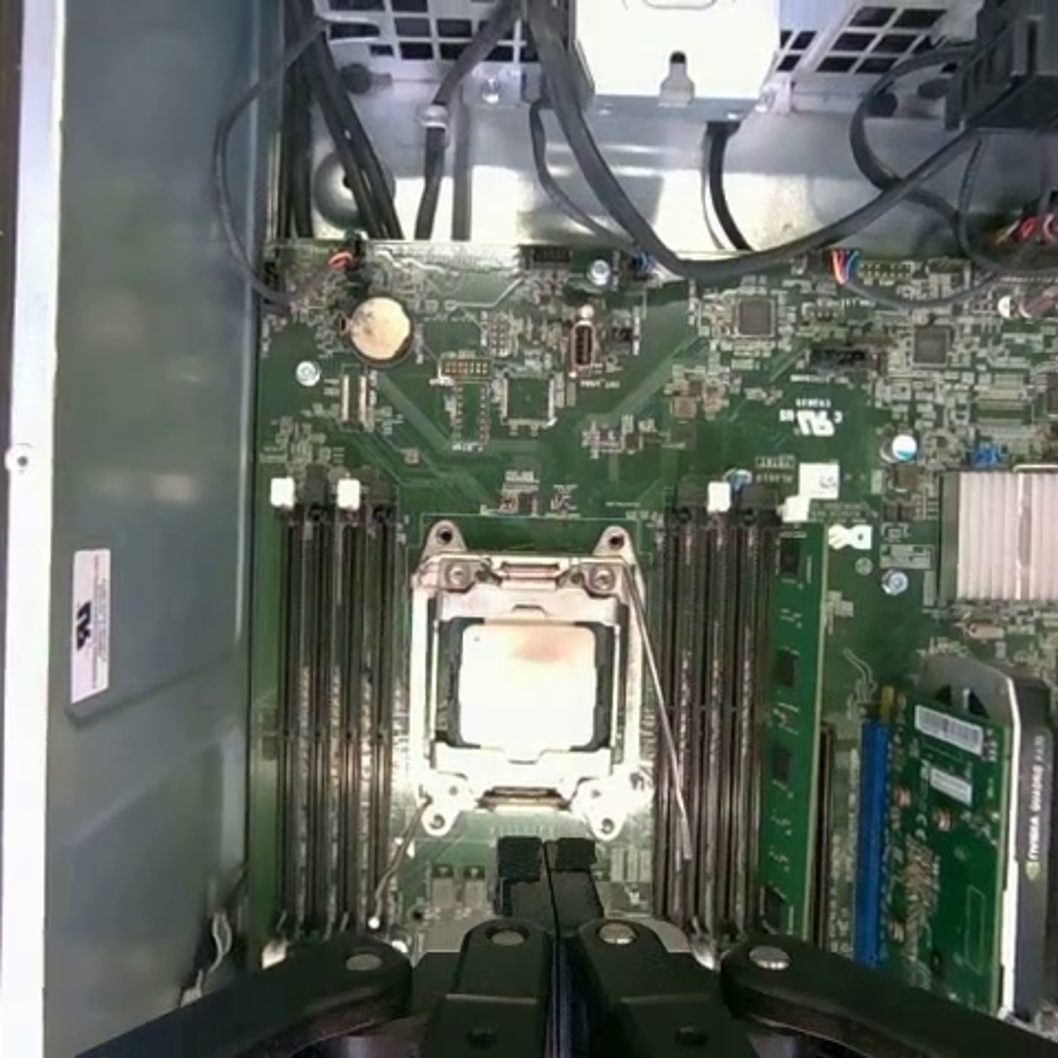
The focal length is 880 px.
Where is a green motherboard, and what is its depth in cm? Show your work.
Position in the image: (750, 472)
Endpoints: (694, 935), (734, 288)
Size in pixels = √((734 - 694)² + (935 - 288)²) = 648 px
True size ≈ 21.2 cm
Depth = focal length × true size / size in pixels = 880 × 21.2 / 648 = 28.8 cm
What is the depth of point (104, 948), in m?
0.190
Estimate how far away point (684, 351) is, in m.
0.287
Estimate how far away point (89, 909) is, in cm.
18.1
